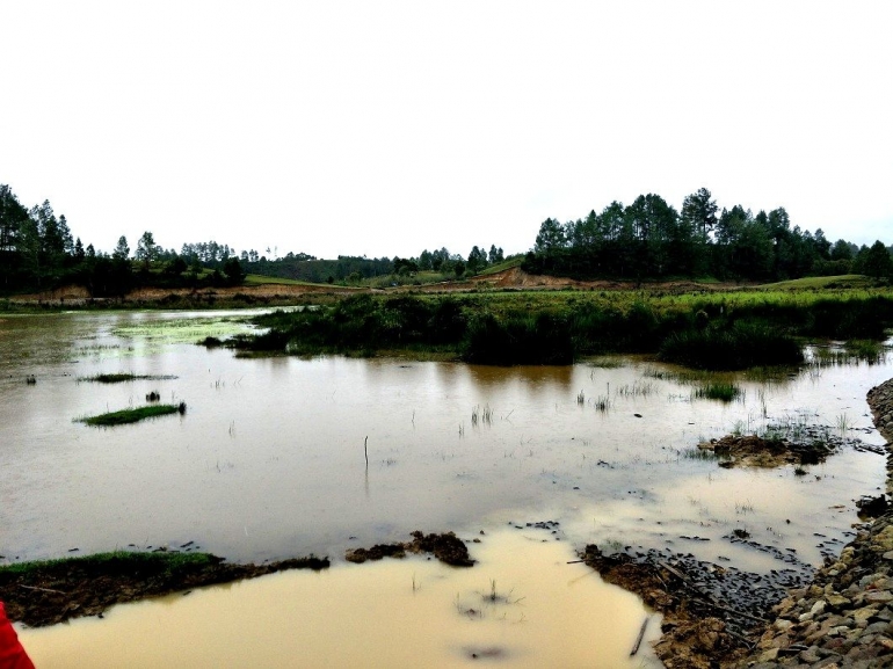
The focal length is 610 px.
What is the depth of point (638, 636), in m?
4.891
